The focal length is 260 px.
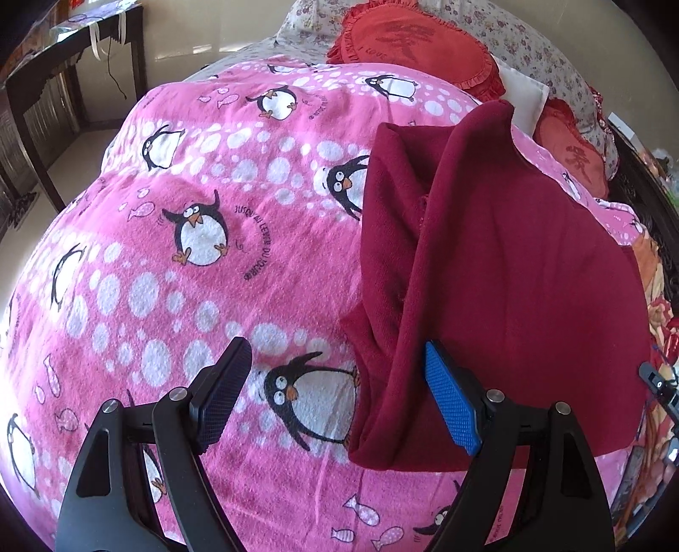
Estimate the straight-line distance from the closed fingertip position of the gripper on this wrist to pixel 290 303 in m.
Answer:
0.033

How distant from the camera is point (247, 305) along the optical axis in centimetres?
13.4

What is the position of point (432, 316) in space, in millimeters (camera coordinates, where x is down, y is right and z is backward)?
(18, 46, -118)

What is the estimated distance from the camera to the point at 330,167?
0.174 meters

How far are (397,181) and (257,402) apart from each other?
145 mm

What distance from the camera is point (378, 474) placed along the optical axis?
0.112 metres

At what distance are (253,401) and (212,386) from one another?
4.7 cm

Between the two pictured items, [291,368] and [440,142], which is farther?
[440,142]

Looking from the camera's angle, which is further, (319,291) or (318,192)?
(318,192)

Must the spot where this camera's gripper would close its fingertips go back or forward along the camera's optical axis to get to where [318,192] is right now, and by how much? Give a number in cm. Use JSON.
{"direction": "forward", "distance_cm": 4.4}

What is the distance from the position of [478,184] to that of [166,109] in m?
0.281

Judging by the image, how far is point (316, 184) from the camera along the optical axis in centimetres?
17.5

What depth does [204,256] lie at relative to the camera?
0.134m

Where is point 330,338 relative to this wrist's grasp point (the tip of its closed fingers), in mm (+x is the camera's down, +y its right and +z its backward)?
(-1, -2, -10)

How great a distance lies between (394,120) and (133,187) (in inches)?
8.82

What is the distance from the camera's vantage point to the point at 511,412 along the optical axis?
61 millimetres

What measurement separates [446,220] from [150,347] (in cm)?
17.1

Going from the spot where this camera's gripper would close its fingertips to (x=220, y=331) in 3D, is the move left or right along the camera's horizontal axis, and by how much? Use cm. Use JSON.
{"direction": "left", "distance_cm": 5.9}

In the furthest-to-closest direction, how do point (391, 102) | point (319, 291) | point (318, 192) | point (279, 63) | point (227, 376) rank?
point (279, 63), point (391, 102), point (318, 192), point (319, 291), point (227, 376)

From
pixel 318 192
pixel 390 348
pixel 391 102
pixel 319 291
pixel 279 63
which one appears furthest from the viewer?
pixel 279 63

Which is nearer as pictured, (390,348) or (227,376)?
(227,376)

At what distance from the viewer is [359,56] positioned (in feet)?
1.438

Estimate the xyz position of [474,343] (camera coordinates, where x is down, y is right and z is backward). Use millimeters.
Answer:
(34, 71, -117)

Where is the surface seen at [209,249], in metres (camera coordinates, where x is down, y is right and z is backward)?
(-0.016, -0.072, -0.137)

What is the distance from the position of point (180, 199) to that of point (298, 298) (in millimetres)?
104

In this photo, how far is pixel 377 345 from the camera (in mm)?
130

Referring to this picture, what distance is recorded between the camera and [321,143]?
0.569 feet
